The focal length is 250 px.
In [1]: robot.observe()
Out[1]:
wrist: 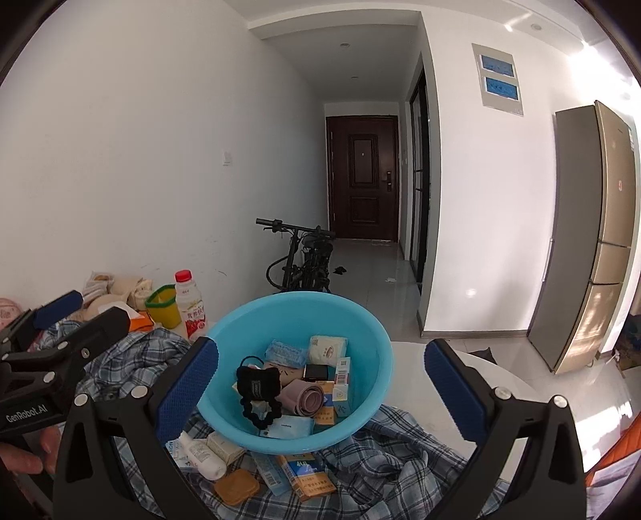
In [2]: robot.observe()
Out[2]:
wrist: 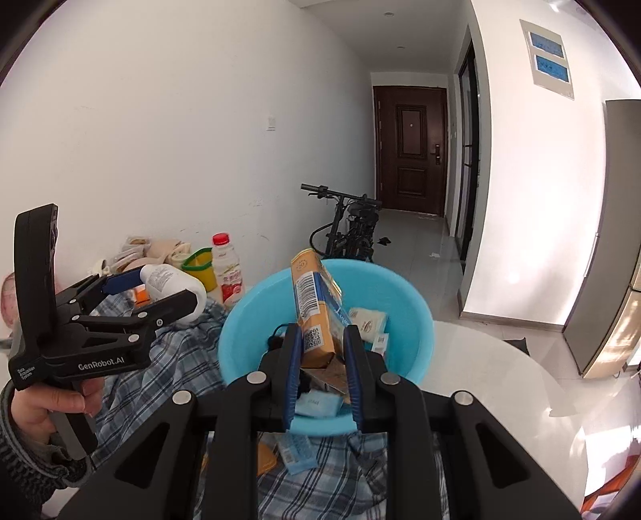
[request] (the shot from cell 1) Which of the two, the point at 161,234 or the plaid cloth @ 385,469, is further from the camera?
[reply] The point at 161,234
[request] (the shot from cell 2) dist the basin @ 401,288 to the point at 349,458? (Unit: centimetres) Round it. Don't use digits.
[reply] Twenty-seven centimetres
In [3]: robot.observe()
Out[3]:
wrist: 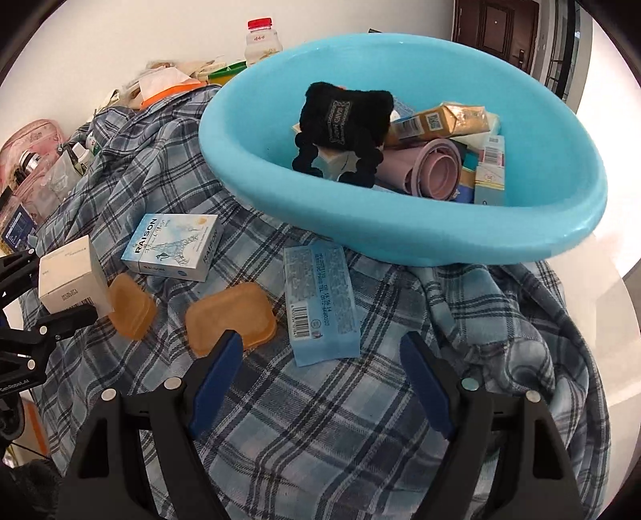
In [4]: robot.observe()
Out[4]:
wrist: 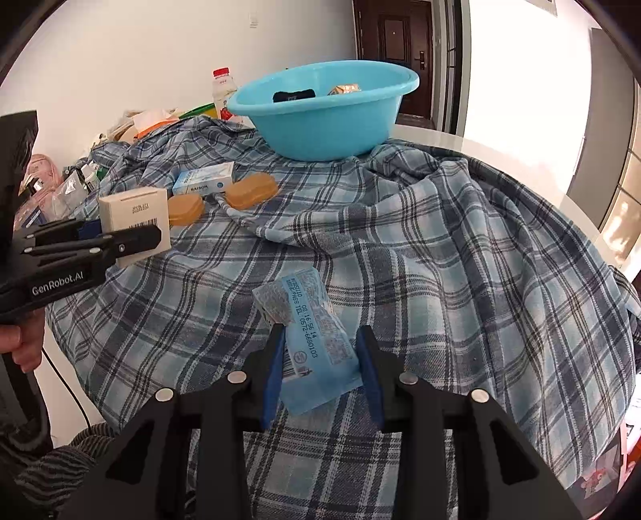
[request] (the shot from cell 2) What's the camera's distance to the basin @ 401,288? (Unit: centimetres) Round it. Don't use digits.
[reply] Thirty-seven centimetres
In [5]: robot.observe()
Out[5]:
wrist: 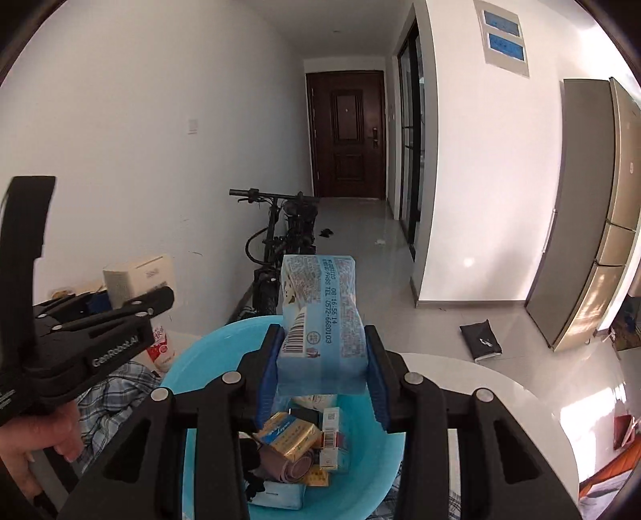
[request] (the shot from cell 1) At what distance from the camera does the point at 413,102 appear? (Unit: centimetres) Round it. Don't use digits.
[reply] Two hundred thirty-six centimetres
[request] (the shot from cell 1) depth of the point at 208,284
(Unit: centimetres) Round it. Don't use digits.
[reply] One hundred twenty-six centimetres
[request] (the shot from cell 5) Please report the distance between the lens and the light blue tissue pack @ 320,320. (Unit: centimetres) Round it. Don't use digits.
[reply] Eleven centimetres
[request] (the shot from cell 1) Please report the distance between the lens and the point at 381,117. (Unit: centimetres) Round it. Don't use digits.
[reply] Three hundred forty-three centimetres
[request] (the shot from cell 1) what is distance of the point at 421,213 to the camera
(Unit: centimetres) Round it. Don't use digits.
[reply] Two hundred thirty-eight centimetres
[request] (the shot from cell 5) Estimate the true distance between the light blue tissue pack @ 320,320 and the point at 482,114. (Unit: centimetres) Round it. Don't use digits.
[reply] One hundred forty-eight centimetres
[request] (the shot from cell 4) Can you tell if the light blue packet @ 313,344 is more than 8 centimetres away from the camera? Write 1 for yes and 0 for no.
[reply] 1
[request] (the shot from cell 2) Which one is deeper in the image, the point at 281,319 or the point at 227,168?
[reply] The point at 227,168
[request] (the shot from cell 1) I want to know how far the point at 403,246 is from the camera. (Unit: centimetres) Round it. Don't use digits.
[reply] Three hundred fifty-six centimetres
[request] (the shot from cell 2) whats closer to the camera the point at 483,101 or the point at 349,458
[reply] The point at 349,458
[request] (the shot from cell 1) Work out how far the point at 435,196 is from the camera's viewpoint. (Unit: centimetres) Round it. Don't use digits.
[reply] One hundred forty-three centimetres
